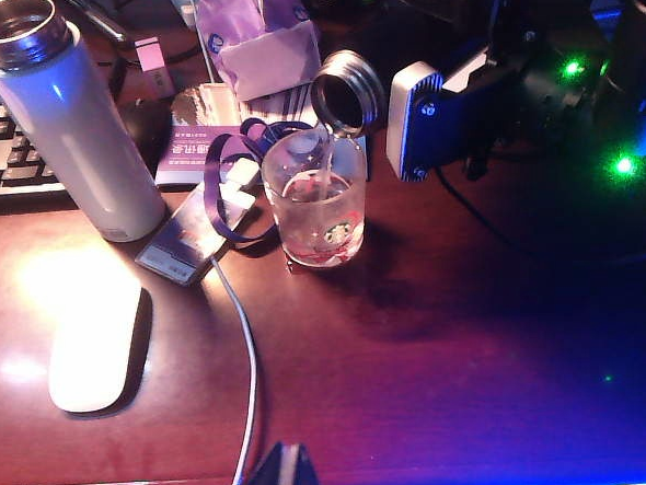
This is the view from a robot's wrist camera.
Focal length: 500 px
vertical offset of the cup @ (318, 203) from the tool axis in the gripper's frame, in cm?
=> down: 6 cm
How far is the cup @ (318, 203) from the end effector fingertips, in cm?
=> 26 cm
